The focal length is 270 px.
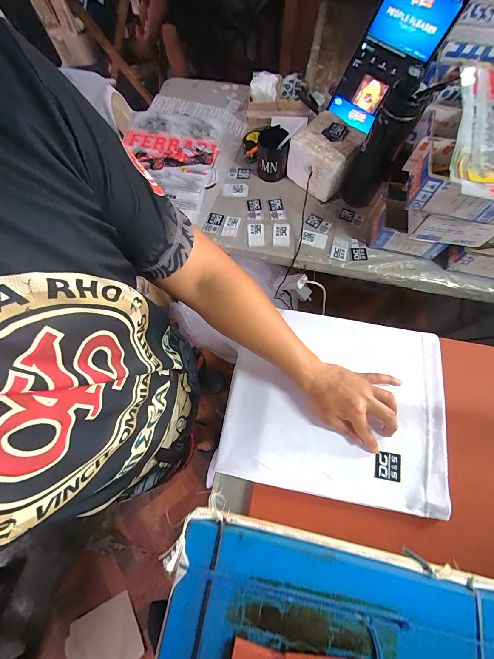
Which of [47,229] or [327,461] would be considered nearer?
[47,229]

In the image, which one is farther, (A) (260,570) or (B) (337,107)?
(B) (337,107)

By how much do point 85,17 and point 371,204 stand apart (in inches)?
73.93

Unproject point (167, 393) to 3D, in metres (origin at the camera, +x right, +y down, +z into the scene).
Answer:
(-0.113, 0.090, 0.381)

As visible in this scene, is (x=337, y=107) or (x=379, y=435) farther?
(x=337, y=107)

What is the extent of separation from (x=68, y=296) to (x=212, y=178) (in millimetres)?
708

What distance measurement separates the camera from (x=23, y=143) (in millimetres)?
158

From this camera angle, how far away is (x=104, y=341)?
222 millimetres

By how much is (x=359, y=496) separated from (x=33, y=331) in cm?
44.5

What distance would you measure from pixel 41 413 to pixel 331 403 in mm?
338

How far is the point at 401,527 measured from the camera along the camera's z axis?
14.69 inches

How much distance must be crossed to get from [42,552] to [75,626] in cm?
29.7

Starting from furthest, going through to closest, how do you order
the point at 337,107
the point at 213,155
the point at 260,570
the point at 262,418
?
1. the point at 213,155
2. the point at 337,107
3. the point at 262,418
4. the point at 260,570

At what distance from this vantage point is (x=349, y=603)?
0.259 m

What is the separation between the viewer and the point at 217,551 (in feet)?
0.908

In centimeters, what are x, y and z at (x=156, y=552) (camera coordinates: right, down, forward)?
(-36.3, 89.2, 107.1)

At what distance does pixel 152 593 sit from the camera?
104.1 cm

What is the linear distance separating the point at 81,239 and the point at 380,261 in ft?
2.175

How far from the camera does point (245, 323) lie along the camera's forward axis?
353 mm

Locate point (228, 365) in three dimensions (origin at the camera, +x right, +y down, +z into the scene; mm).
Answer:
(-89, 171, 1287)

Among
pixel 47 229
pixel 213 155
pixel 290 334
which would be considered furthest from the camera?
pixel 213 155

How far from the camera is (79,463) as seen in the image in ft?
0.753

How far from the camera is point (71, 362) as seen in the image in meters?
0.199
